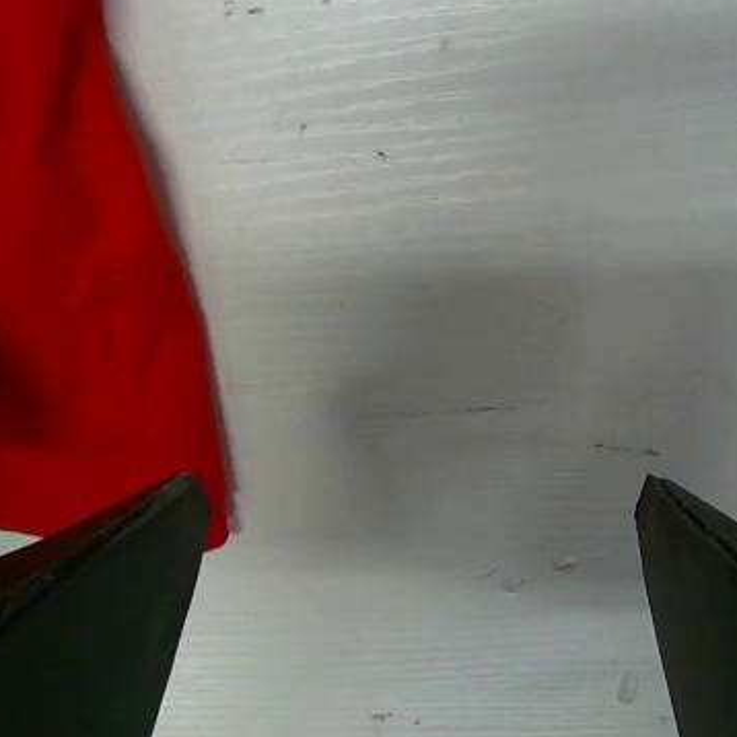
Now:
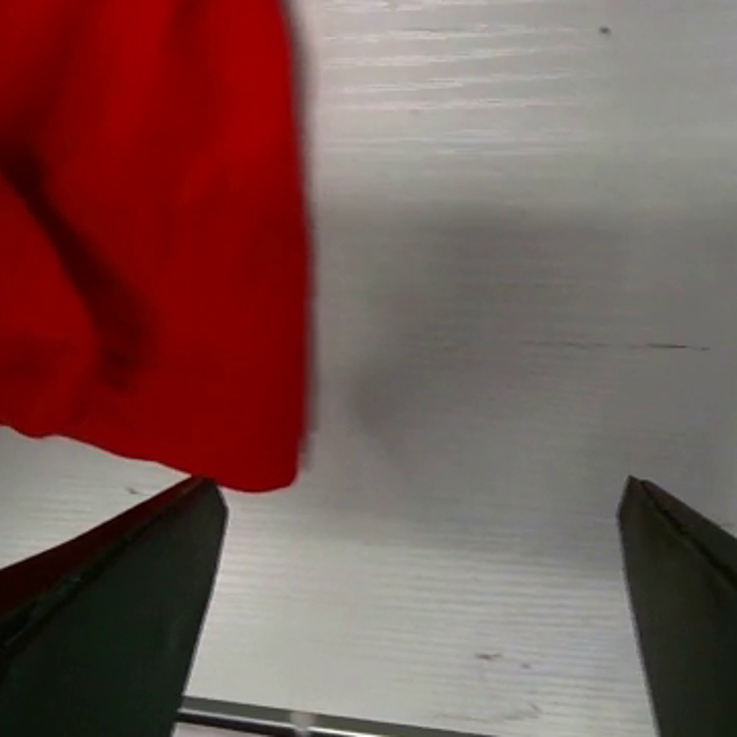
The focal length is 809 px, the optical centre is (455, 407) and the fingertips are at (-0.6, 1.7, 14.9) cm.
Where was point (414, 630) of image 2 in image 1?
[311, 697]
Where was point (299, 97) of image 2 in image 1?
[167, 211]
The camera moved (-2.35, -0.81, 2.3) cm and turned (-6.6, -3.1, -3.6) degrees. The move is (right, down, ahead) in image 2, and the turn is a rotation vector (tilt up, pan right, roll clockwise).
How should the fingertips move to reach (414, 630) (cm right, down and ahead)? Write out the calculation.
Match in image 1: (311, 697)
Lens distortion: small
With the camera's turn undone = (311, 697) rotated by (6.6, 3.1, 3.6) degrees = (345, 586)
Shift in x = 345 - 414 = -69 px
Pixels from centre = 345 - 455 = -110 px
Depth = (focal length * move right - pixels from centre * move ahead) / shift = (809 * (-2.35) - (-110) * 2.3) / (-69) = (-1901.15 - (-253)) / (-69) = -1648.15 / (-69) = 23.9 cm
Right of the camera = (x - centre x) * depth / focal length = (414 - 455) * 23.9 / 809 = -1.2 cm
Down from the camera = (y - centre y) * depth / focal length = (630 - 407) * 23.9 / 809 = 6.6 cm
From the fingertips = (right, down, depth) - fingertips = (-1.2, 6.6, 23.9) - (-0.6, 1.7, 14.9) = (-0.6, 4.9, 9.0) cm
Would closing now pinch that exact spot? no
